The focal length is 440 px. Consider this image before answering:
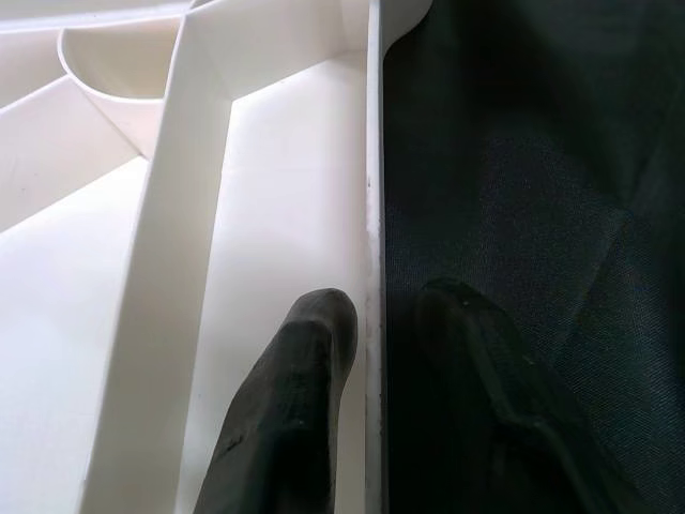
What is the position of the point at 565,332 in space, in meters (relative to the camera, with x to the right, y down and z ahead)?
(0.044, 0.015, 0.088)

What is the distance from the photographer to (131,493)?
7.6 centimetres

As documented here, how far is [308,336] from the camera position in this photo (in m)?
0.072

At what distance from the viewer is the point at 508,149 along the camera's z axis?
0.117 metres

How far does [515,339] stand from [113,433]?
0.071 m

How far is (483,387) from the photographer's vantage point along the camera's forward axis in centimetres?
6.1

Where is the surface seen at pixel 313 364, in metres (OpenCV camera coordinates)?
(-0.005, 0.016, 0.063)

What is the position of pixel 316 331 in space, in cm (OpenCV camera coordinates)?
(-0.5, 1.3, 7.4)

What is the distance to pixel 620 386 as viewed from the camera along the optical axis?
0.085 meters

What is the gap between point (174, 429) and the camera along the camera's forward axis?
0.099 m

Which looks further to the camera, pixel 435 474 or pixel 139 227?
pixel 139 227

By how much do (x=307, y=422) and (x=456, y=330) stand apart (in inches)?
1.38

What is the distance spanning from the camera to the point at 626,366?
0.086m

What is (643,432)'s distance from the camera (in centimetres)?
8.2

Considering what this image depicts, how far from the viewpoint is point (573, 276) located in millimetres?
96

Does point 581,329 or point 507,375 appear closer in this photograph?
point 507,375

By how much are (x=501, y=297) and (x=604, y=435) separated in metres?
0.031

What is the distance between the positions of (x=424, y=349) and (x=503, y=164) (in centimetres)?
5.6

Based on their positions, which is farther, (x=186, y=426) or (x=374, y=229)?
(x=186, y=426)

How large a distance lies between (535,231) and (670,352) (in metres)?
0.036

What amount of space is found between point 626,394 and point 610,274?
0.026 metres
